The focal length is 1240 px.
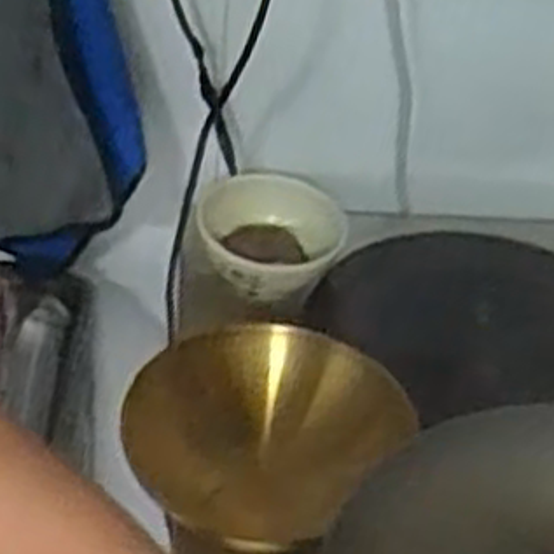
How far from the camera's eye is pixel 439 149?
115.3cm

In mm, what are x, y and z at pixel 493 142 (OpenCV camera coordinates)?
(199, -124, 1152)

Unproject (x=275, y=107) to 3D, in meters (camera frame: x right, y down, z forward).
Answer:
(-0.002, -0.153, 1.118)

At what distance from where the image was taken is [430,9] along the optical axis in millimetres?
1061

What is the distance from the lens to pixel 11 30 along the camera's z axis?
3.302 ft

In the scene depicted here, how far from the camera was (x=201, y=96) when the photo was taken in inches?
42.35

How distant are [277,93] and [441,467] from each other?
435 millimetres

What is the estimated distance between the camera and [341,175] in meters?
1.147

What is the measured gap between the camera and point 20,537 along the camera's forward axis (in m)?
0.369

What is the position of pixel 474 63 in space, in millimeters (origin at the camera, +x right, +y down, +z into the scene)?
(174, -188, 1102)

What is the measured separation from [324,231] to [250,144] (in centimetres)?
13.2

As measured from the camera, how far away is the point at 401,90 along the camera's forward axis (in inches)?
43.24

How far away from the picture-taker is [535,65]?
110.1 cm

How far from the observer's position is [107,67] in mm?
1030
